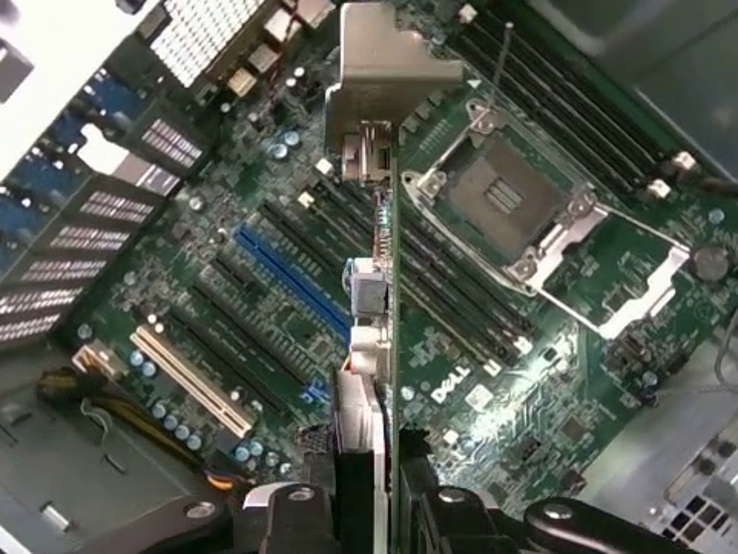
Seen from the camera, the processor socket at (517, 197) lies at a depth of 35.2 cm.
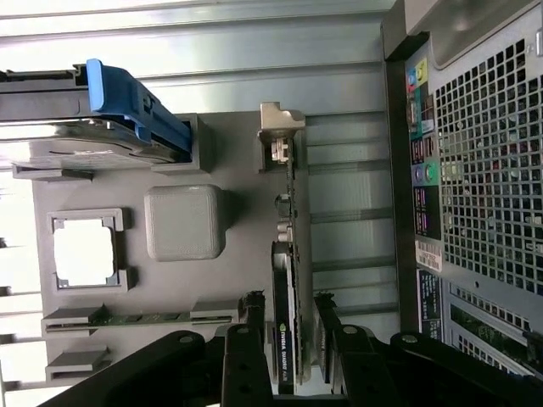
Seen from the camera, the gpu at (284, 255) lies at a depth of 19.5 cm.
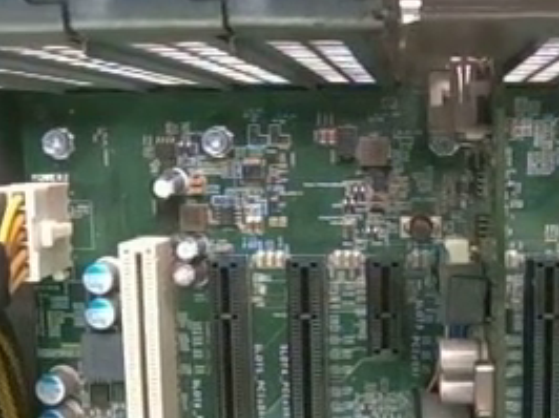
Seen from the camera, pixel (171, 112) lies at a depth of 22.1 cm.
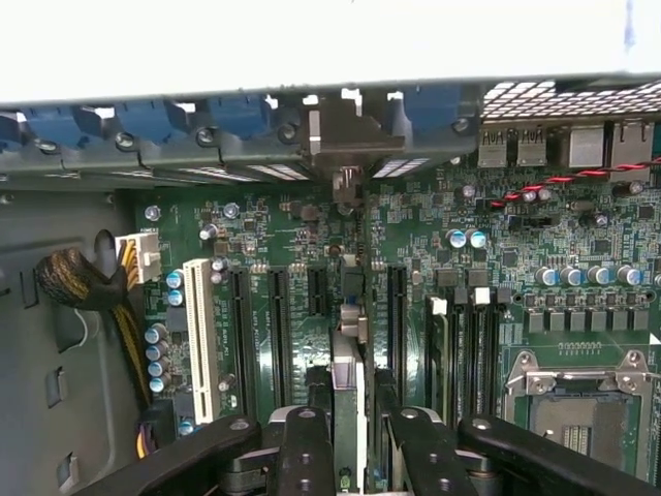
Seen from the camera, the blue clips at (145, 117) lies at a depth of 8.6 cm.
